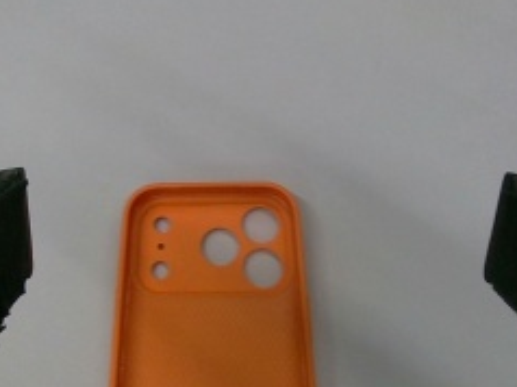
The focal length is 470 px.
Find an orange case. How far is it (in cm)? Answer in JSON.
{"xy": [211, 314], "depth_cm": 18.9}
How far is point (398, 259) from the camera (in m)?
0.20
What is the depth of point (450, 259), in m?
0.20
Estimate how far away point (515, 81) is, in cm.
23.8
